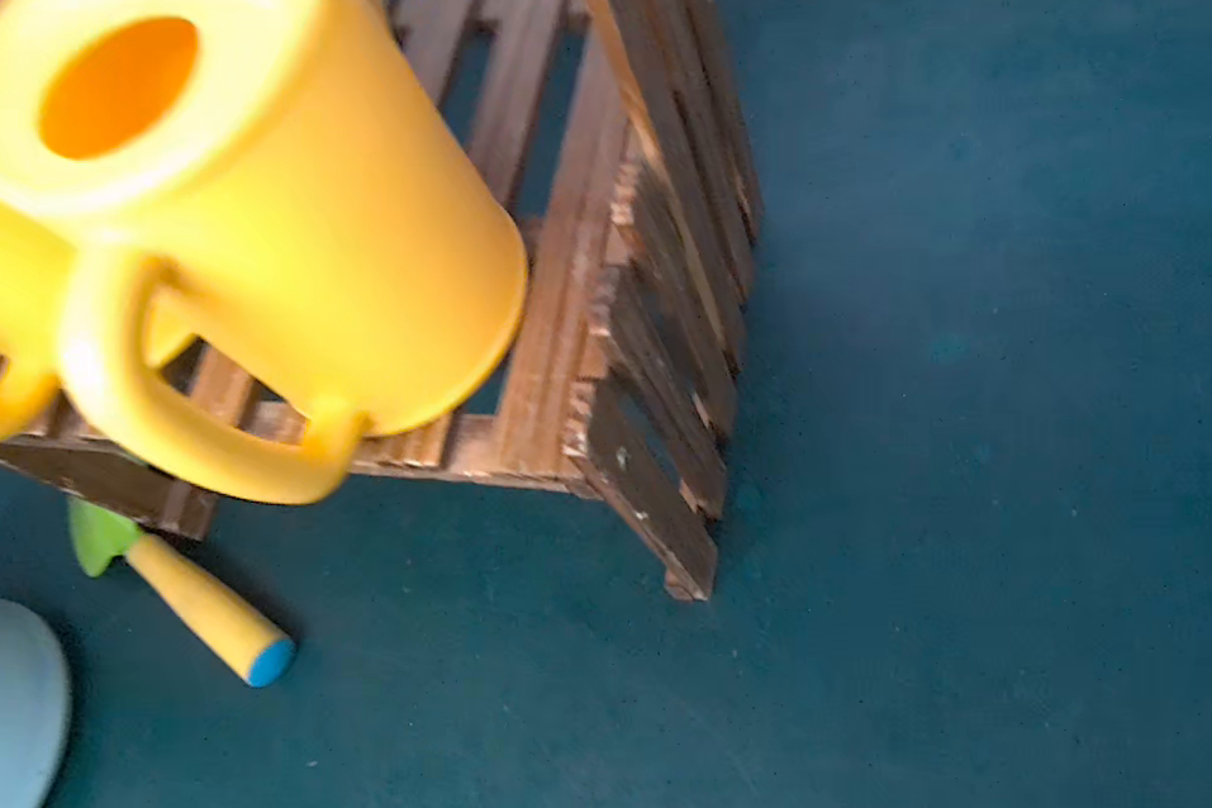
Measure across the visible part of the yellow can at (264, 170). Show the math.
True size ≈ 9.1 cm
Edge pixels: (68, 293), (414, 78)
Apparent size = √((414 - 68)² + (293 - 78)²) = 407 px
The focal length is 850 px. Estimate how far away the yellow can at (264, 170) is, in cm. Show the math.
Distance from the camera = focal length · true size / apparent size = 850 · 9.1 / 407 = 19.0 cm
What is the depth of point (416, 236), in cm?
23.2
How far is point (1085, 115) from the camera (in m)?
0.441
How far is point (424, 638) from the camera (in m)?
0.413
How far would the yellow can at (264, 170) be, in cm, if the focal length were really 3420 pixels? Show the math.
Distance from the camera = focal length · true size / apparent size = 3420 · 9.1 / 407 = 76.5 cm
